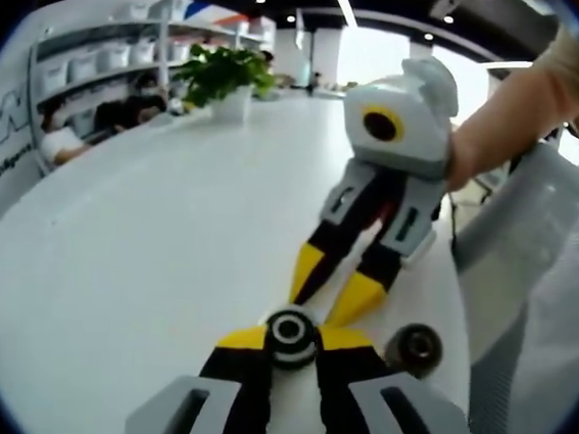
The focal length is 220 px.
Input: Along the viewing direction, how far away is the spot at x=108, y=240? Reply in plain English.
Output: Relative to the camera, the spot at x=108, y=240 sits at a depth of 197 millimeters.
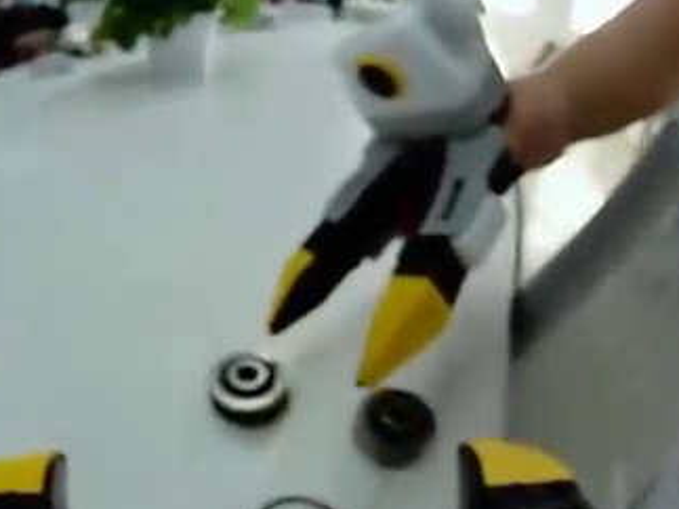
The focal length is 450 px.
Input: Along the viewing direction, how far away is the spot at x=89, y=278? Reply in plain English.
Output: Relative to the camera, the spot at x=89, y=278 sits at a depth of 294 millimeters.
